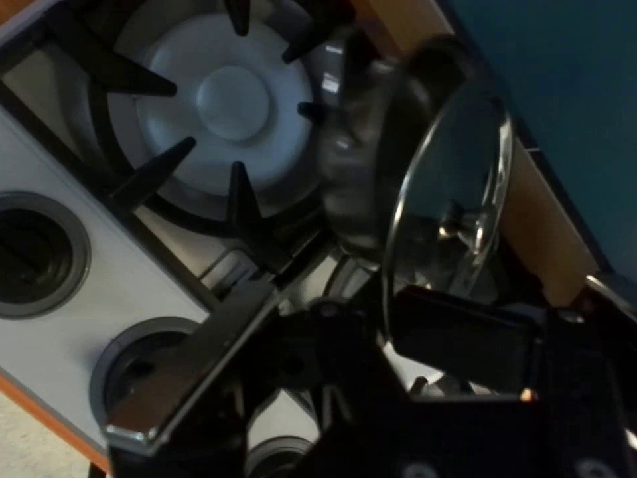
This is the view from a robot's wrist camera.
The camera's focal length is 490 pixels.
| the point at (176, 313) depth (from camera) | 212 mm |
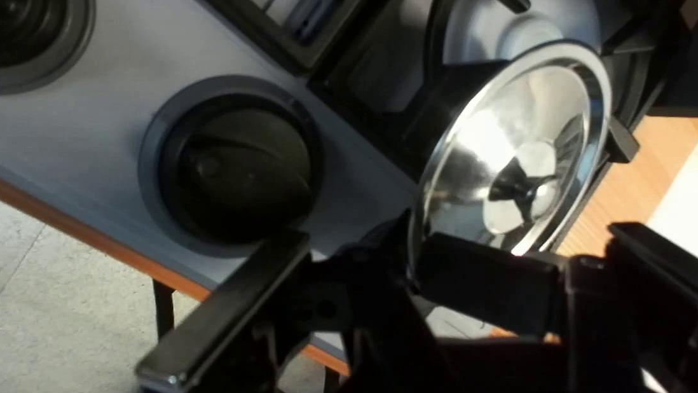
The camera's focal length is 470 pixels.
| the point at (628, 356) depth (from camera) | 82 mm |
